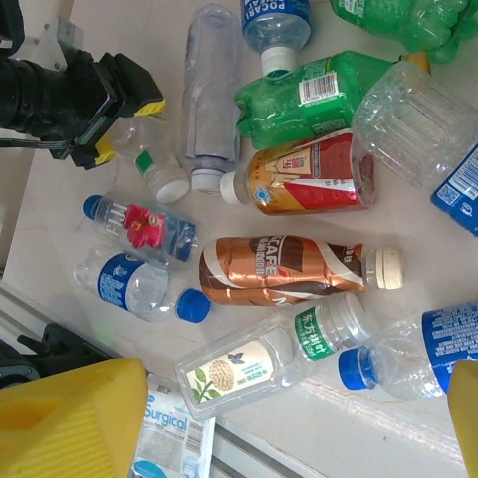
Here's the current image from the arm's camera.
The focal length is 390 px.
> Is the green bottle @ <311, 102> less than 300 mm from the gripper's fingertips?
yes
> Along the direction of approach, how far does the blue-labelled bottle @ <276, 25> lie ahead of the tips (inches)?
12.3 in or so.
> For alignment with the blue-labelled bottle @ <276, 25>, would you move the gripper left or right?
left
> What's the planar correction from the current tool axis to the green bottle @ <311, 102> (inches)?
To line the gripper up with the green bottle @ <311, 102> in its own frame, it should move 0.4 in right and 1.2 in up.
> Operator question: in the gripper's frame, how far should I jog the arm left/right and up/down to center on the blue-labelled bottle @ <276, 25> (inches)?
Move the gripper 0.7 in left and 3.4 in up.
